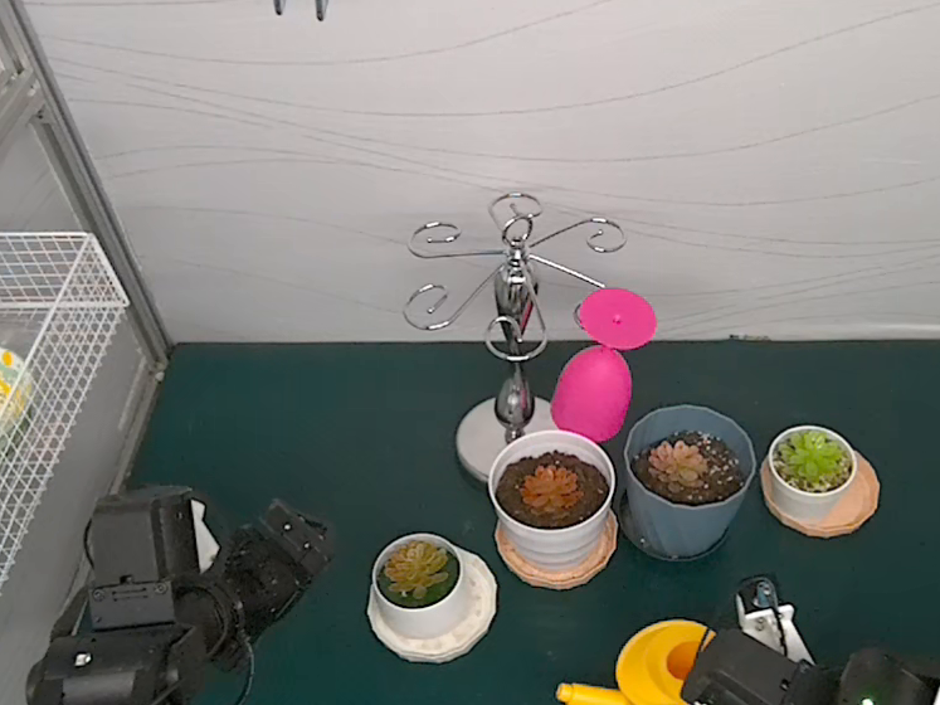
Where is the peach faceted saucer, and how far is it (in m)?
(862, 497), 1.080 m
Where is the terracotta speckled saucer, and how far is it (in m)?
(546, 579), 1.004 m
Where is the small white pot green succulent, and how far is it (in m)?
(811, 465), 0.983 m
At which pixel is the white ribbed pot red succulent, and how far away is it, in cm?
(553, 489), 95.8 cm
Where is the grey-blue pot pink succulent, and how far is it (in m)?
(685, 468), 0.980 m
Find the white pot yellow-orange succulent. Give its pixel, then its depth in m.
(420, 580), 0.920 m
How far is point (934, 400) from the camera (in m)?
1.184
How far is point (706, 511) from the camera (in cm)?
94.1
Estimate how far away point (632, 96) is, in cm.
101.5
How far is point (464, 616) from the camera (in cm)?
97.5
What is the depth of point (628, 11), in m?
0.932
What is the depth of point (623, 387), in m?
0.964
